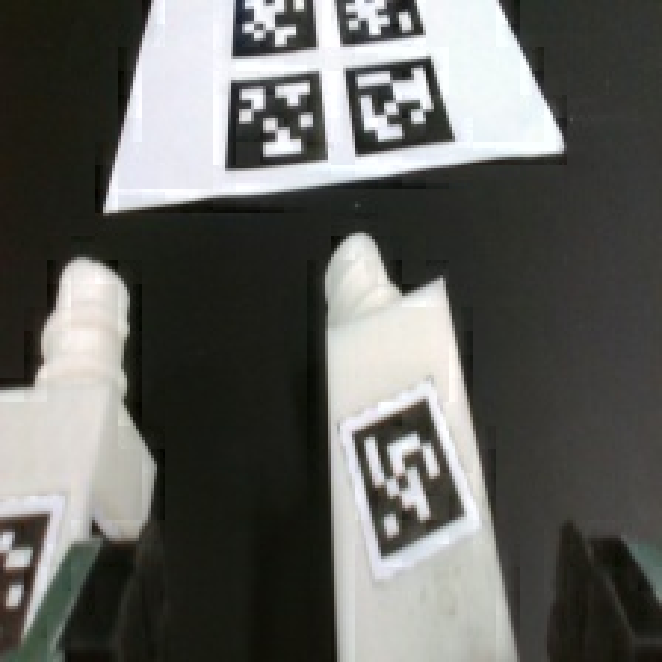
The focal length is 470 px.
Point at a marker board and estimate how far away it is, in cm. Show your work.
Location: (326, 90)
Edges: (129, 107), (525, 61)
Apparent span = sqrt((525 - 129)^2 + (107 - 61)^2) = 399 px
True span: about 21.0 cm
Depth = focal length * true span / apparent span = 470 * 21.0 / 399 = 24.7 cm
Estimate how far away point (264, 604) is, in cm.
13.1
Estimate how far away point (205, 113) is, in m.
0.238
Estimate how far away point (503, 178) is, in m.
0.210
